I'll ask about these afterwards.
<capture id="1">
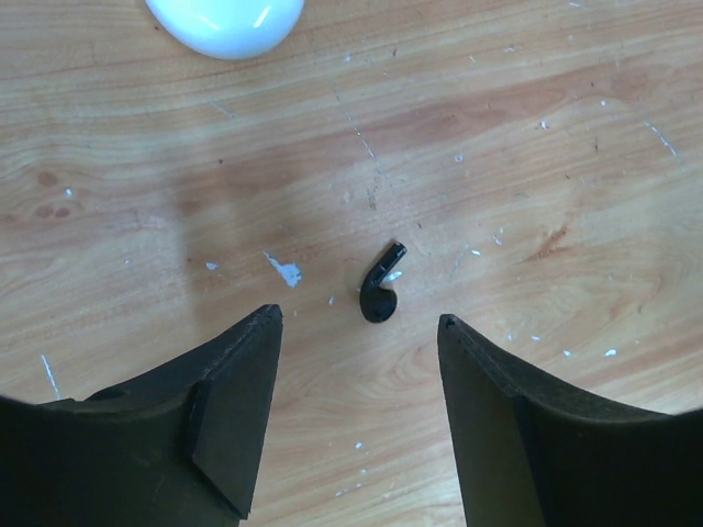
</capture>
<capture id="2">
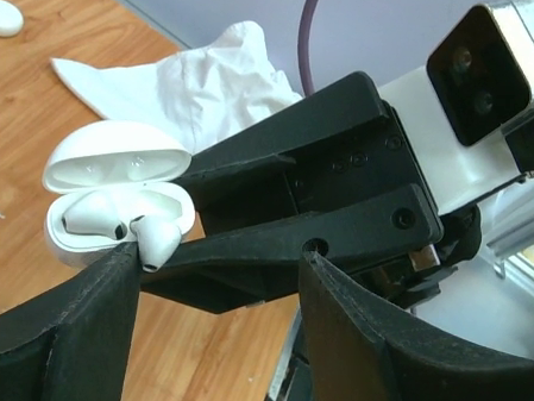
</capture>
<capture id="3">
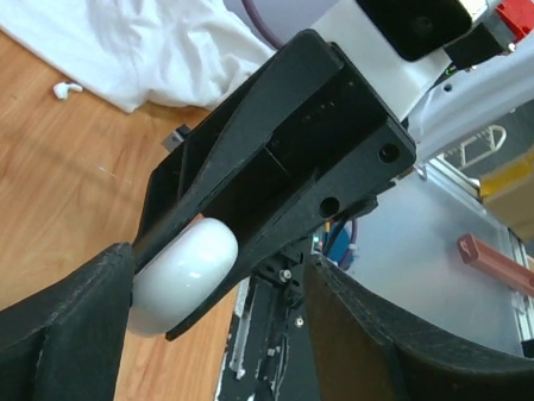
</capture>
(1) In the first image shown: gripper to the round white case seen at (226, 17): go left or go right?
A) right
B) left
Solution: B
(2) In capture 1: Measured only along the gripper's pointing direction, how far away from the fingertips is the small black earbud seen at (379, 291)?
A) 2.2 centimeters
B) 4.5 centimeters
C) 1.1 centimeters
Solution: A
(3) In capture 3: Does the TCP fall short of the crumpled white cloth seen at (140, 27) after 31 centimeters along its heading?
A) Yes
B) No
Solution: A
